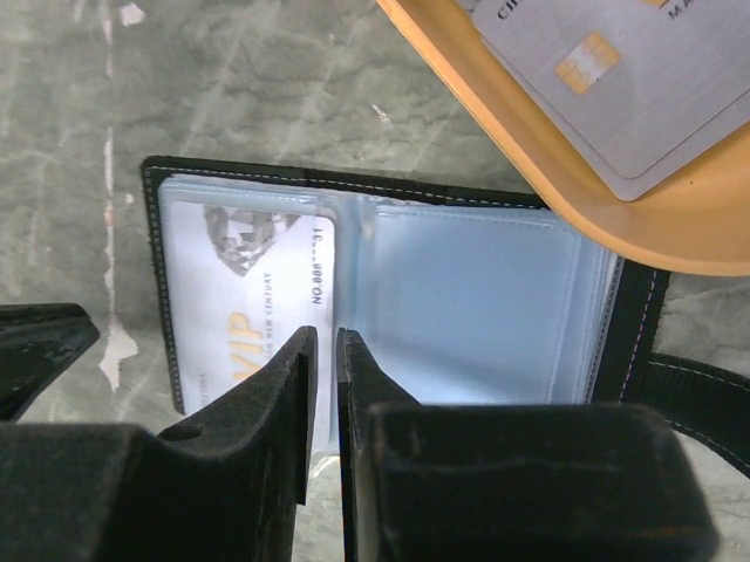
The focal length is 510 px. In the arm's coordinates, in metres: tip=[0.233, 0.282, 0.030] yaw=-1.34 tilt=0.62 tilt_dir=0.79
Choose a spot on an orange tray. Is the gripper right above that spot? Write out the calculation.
Orange tray: pixel (736, 219)
Where the gripper would land: (342, 325)
Gap right in the image ≈ 0.092 m
Gap up in the image ≈ 0.044 m
Image right, in the arm's axes = (cos(yaw), sin(yaw)) = (cos(-1.34), sin(-1.34)) = (0.229, -0.973)
Image up, in the arm's axes = (-sin(yaw), cos(yaw)) = (0.973, 0.229)
Move = gap right * image right + gap up * image up = 0.092 * (0.229, -0.973) + 0.044 * (0.973, 0.229) = (0.064, -0.079) m
New position = tip + move = (0.233, 0.282) + (0.064, -0.079) = (0.297, 0.203) m
Distance to move = sqrt(0.064^2 + (-0.079)^2) = 0.102 m
Lined up (within 0.02 m)? 0.102 >= 0.02, so no
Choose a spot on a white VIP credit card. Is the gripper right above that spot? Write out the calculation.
White VIP credit card: pixel (249, 258)
Where the gripper would land: (342, 325)
Gap right in the image ≈ -0.030 m
Gap up in the image ≈ 0.020 m
Image right, in the arm's axes = (cos(yaw), sin(yaw)) = (cos(-1.34), sin(-1.34)) = (0.229, -0.973)
Image up, in the arm's axes = (-sin(yaw), cos(yaw)) = (0.973, 0.229)
Move = gap right * image right + gap up * image up = -0.030 * (0.229, -0.973) + 0.020 * (0.973, 0.229) = (0.013, 0.034) m
New position = tip + move = (0.233, 0.282) + (0.013, 0.034) = (0.246, 0.316) m
Distance to move = sqrt(0.013^2 + 0.034^2) = 0.036 m
Lined up (within 0.02 m)? 0.036 >= 0.02, so no
